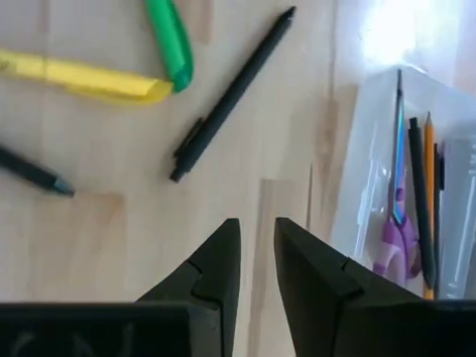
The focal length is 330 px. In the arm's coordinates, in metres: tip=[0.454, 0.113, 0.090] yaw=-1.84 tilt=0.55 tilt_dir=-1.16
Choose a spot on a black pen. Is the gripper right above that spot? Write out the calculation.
Black pen: at (205, 129)
Going straight down, the gripper lands at: (181, 208)
Offset right in the picture ≈ 0.013 m
Offset up in the picture ≈ 0.047 m
Picture right, in the arm's axes = (cos(yaw), sin(yaw)) = (cos(-1.84), sin(-1.84)) = (-0.266, -0.964)
Picture up, in the arm's axes = (-sin(yaw), cos(yaw)) = (0.964, -0.266)
Move = offset right · picture right + offset up · picture up = 0.013 · (-0.266, -0.964) + 0.047 · (0.964, -0.266) = (0.042, -0.025) m
Goal = tip + move = (0.454, 0.113) + (0.042, -0.025) = (0.496, 0.088) m
Distance to move = √(0.042² + (-0.025)²) = 0.049 m
Lined up (within 0.02 m)? 0.049 ≥ 0.02, so no
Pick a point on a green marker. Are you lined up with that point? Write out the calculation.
Green marker: at (166, 21)
Going straight down, the gripper lands at: (181, 208)
Offset right in the picture ≈ -0.012 m
Offset up in the picture ≈ 0.104 m
Picture right, in the arm's axes = (cos(yaw), sin(yaw)) = (cos(-1.84), sin(-1.84)) = (-0.266, -0.964)
Picture up, in the arm's axes = (-sin(yaw), cos(yaw)) = (0.964, -0.266)
Move = offset right · picture right + offset up · picture up = -0.012 · (-0.266, -0.964) + 0.104 · (0.964, -0.266) = (0.103, -0.016) m
Goal = tip + move = (0.454, 0.113) + (0.103, -0.016) = (0.557, 0.097) m
Distance to move = √(0.103² + (-0.016)²) = 0.104 m
Lined up (within 0.02 m)? 0.104 ≥ 0.02, so no
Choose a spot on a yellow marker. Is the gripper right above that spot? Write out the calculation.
Yellow marker: at (112, 86)
Going straight down, the gripper lands at: (181, 208)
Offset right in the picture ≈ -0.040 m
Offset up in the picture ≈ 0.066 m
Picture right, in the arm's axes = (cos(yaw), sin(yaw)) = (cos(-1.84), sin(-1.84)) = (-0.266, -0.964)
Picture up, in the arm's axes = (-sin(yaw), cos(yaw)) = (0.964, -0.266)
Move = offset right · picture right + offset up · picture up = -0.040 · (-0.266, -0.964) + 0.066 · (0.964, -0.266) = (0.074, 0.021) m
Goal = tip + move = (0.454, 0.113) + (0.074, 0.021) = (0.528, 0.134) m
Distance to move = √(0.074² + 0.021²) = 0.077 m
Lined up (within 0.02 m)? 0.077 ≥ 0.02, so no
